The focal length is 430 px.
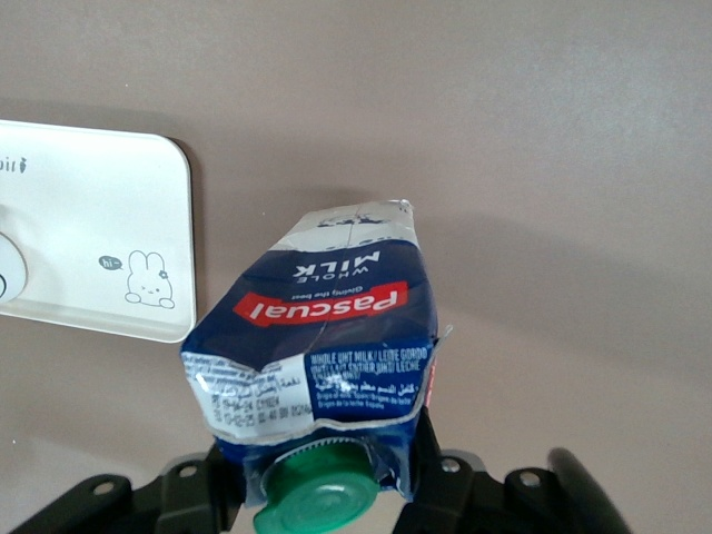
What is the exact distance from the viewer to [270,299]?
144 millimetres

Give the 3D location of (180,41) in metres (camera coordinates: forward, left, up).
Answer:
(0.381, 0.159, 0.203)

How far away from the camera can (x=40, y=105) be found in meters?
0.42

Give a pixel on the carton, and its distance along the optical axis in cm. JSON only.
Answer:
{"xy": [327, 334], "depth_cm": 11.5}

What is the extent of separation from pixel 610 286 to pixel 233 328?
1.201ft

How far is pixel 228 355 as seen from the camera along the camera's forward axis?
0.362 feet

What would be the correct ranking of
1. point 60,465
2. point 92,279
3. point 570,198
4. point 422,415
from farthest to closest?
point 60,465, point 92,279, point 570,198, point 422,415

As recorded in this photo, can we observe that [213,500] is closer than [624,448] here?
Yes

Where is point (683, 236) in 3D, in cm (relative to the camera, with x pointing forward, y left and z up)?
(35.9, -27.4, 2.7)

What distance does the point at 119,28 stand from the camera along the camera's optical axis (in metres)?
0.39

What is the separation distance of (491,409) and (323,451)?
368 mm

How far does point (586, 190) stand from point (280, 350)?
1.116ft

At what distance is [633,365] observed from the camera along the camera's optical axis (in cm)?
40.0

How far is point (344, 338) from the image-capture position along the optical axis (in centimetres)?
11.1

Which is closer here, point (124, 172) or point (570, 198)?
point (570, 198)

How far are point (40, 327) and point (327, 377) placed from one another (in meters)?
0.55

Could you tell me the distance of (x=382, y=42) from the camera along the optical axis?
0.35m

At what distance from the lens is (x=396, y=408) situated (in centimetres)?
11.0
